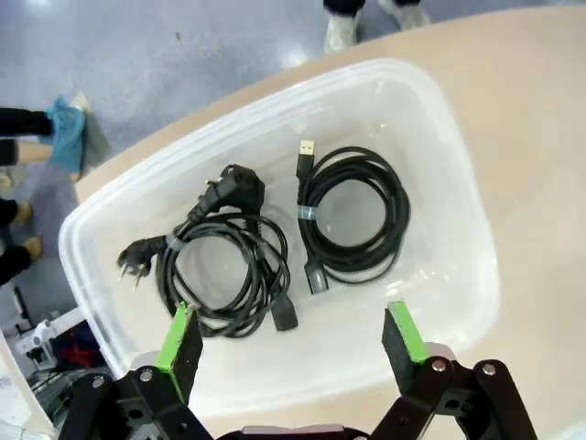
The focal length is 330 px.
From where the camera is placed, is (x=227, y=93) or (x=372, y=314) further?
(x=227, y=93)

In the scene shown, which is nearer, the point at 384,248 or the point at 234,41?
the point at 384,248

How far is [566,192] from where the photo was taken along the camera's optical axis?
276 mm

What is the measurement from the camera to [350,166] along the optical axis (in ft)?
0.892

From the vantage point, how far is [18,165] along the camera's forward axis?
56.73 inches

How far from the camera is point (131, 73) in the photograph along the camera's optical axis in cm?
123.7

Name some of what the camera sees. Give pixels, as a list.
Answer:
- power cord [220, 271]
- USB cable [352, 221]
- clear plastic bin [458, 198]

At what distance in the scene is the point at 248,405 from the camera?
24.7 cm

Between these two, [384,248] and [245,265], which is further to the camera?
[245,265]

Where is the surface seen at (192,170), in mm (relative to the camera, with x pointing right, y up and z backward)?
(-86, 48, -277)

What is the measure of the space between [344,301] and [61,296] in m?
1.829

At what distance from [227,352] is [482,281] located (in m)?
0.288

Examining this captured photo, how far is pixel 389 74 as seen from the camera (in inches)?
7.29

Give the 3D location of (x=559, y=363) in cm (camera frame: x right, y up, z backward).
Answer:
(35.1, -18.0, -30.6)

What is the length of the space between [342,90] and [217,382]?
0.360m

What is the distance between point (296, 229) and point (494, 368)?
0.801 feet

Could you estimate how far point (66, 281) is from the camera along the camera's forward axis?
149.8 cm

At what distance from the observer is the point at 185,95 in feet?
3.991
